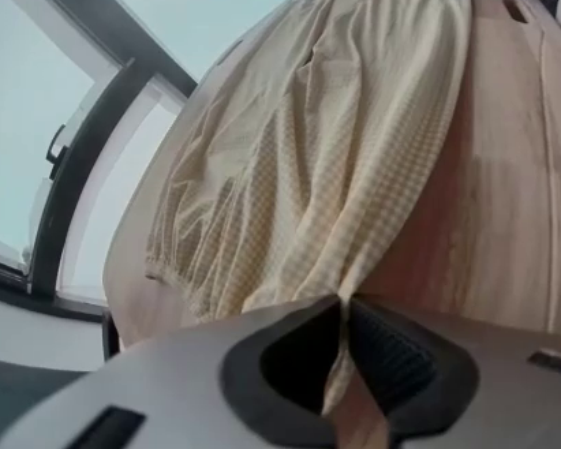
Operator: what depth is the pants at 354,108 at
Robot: 15.7cm
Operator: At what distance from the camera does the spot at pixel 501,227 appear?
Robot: 8.0cm
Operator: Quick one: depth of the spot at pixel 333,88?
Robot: 18.7cm
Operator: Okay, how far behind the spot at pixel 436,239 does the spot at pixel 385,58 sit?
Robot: 5.5cm
